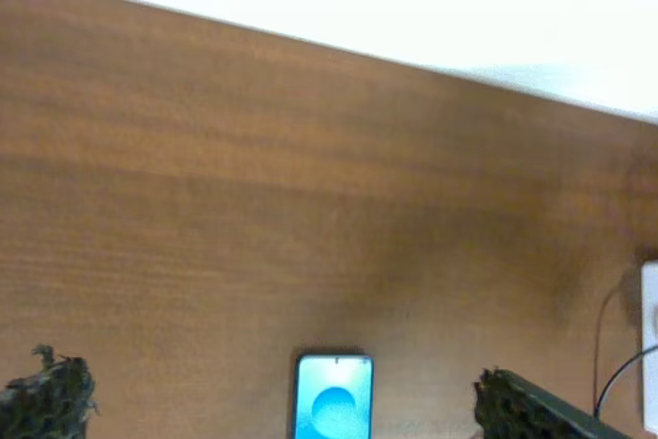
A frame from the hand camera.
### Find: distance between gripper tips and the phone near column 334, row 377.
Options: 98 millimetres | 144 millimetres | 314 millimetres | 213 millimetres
314 millimetres

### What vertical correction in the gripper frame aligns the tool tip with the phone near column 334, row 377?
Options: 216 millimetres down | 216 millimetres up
216 millimetres down

